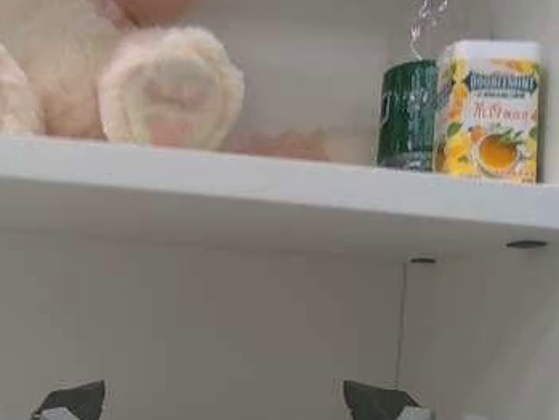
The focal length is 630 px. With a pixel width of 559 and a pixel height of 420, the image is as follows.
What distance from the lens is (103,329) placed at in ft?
1.52

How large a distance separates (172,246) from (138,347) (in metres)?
0.08

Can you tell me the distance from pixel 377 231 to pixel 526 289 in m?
0.08

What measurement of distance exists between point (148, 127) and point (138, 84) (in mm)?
20

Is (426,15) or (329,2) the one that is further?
(329,2)

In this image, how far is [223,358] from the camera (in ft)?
1.56

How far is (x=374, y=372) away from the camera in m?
0.49

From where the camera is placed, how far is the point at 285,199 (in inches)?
10.07

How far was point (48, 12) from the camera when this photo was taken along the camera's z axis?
1.239 feet

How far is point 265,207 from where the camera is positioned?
27.2cm

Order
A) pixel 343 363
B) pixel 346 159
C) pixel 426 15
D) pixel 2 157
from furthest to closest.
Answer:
pixel 343 363, pixel 346 159, pixel 426 15, pixel 2 157

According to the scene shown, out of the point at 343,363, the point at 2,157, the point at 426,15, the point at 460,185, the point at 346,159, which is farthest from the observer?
the point at 343,363

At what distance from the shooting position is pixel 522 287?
32.7cm

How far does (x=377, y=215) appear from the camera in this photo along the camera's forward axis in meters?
0.27

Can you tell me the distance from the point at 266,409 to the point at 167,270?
0.13 metres

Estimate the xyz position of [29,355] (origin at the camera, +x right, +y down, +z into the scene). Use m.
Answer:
(-0.192, 0.111, 0.454)

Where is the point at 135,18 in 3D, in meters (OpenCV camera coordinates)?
(-0.094, -0.124, 0.407)

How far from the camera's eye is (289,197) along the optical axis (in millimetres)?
256

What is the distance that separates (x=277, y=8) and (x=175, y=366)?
296 millimetres

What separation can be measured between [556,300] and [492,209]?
0.06 metres

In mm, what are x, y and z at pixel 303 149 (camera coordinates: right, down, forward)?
(15, -40, 439)

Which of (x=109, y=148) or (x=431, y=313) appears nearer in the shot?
(x=109, y=148)
